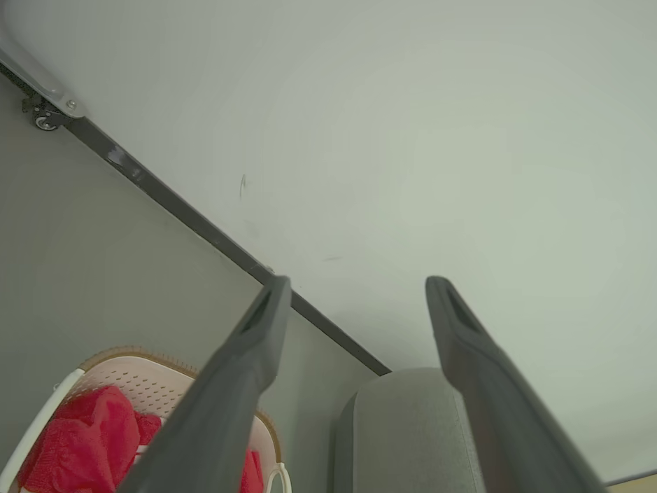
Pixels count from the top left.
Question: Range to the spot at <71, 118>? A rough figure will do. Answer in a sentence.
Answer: In camera coordinates, the spot at <71, 118> has a depth of 26 inches.

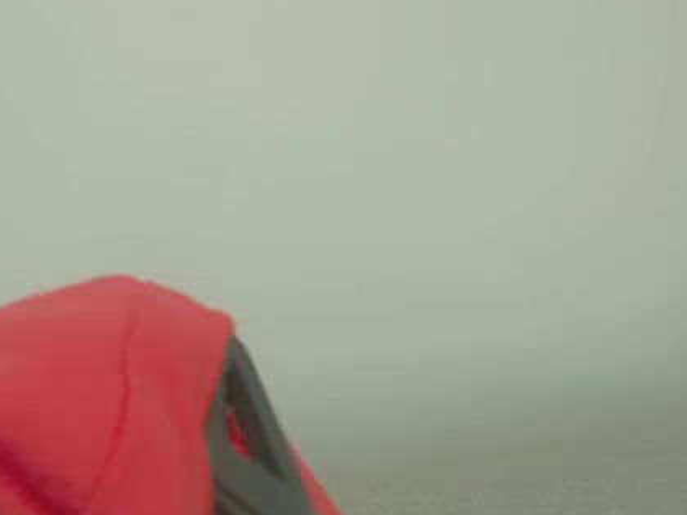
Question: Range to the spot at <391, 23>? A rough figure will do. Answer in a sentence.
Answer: In camera coordinates, the spot at <391, 23> has a depth of 27 inches.

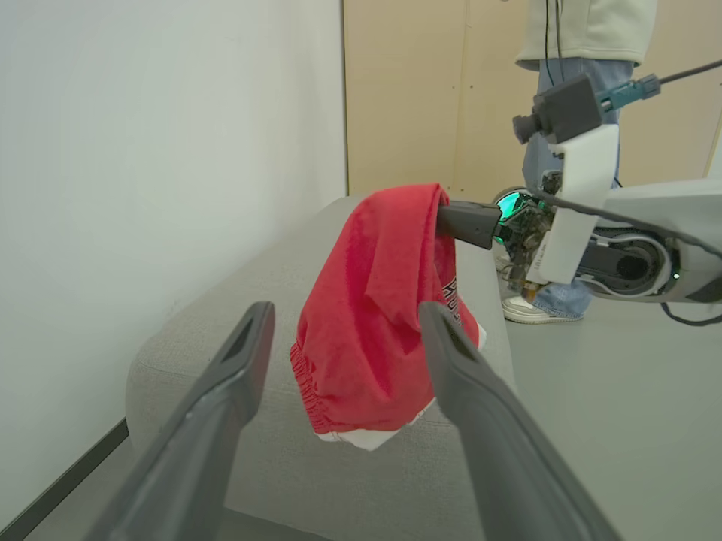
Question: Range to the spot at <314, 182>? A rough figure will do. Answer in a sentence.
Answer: In camera coordinates, the spot at <314, 182> has a depth of 66 inches.

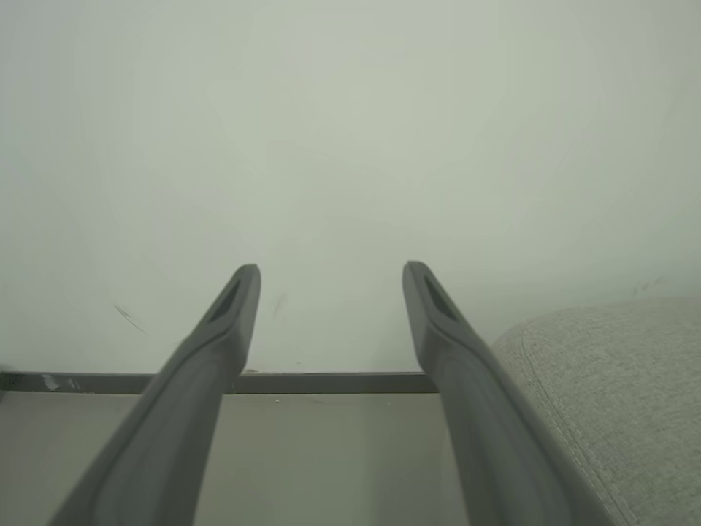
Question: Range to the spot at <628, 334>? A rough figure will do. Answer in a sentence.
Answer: In camera coordinates, the spot at <628, 334> has a depth of 11 inches.

